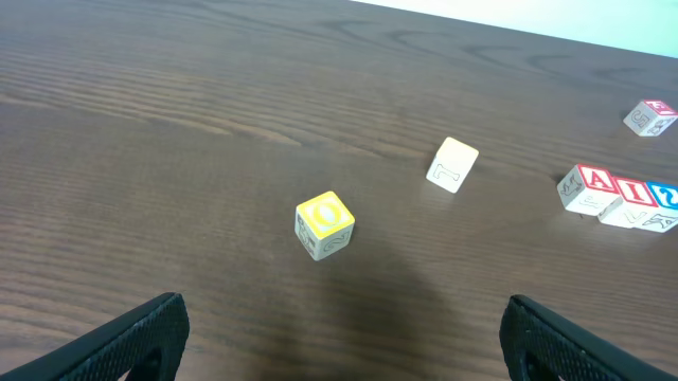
Operator: Q: distance between the point at column 415, row 289 and the point at column 56, row 202?
(a) 0.03 meters (b) 0.06 meters (c) 0.26 meters (d) 0.12 meters
Robot: c
Operator: Estimate the distance that separates the point at column 318, row 249 and the point at column 292, row 292.
(a) 0.10 meters (b) 0.03 meters (c) 0.06 meters (d) 0.02 meters
Robot: b
Operator: Is the point at column 415, row 289 more distant from the camera than 0.14 meters?
(a) No (b) Yes
Robot: b
Operator: Identify the one closer to the camera: the point at column 55, row 340 or the point at column 510, row 137.
(a) the point at column 55, row 340 (b) the point at column 510, row 137
Robot: a
